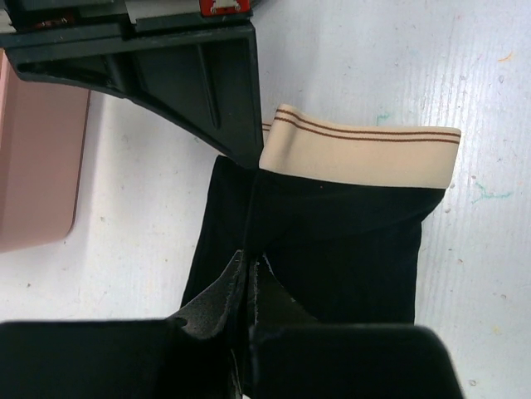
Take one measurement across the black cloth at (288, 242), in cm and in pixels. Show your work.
Physical size ~ 16.2 cm
Endpoints: (202, 230), (415, 262)
Size in pixels = sqrt((415 - 202)**2 + (262 - 230)**2) = 215 px
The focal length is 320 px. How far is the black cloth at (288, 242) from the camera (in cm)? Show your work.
Distance from the camera = focal length * physical size / size in pixels = 320 * 16.2 / 215 = 24.1 cm
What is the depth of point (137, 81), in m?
0.145
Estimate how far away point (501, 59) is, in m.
0.227
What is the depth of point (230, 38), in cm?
12.9
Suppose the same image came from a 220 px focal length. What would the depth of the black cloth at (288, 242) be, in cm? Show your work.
Distance from the camera = focal length * physical size / size in pixels = 220 * 16.2 / 215 = 16.6 cm
